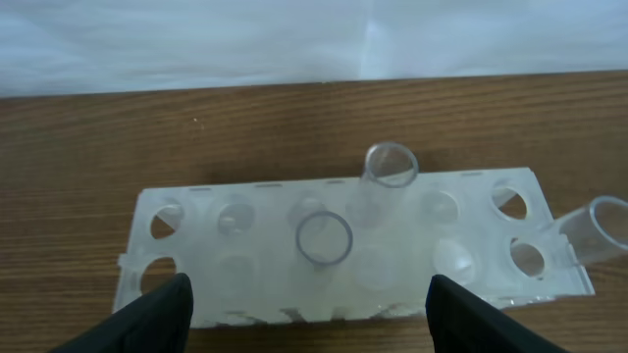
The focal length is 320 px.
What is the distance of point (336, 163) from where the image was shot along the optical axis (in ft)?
0.835

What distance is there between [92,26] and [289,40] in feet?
0.499

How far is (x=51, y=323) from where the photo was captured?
0.207 metres

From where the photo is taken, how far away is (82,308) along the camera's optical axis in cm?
21.1

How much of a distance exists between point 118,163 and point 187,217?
0.167 meters

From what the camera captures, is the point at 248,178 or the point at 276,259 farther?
the point at 248,178

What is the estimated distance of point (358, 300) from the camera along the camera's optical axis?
4.90 inches

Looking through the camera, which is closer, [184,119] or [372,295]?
[372,295]

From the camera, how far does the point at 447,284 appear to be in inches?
3.47

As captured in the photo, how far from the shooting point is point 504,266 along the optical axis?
12.4cm

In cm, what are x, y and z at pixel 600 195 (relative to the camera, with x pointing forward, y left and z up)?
(23.3, -21.6, -1.3)

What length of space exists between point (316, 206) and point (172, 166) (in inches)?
6.61

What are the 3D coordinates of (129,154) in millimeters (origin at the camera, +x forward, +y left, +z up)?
(267, 152, 20)

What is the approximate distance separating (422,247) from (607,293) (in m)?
0.166

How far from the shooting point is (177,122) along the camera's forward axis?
0.922 ft

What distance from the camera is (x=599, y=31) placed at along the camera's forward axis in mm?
254

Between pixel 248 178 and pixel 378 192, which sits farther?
pixel 248 178
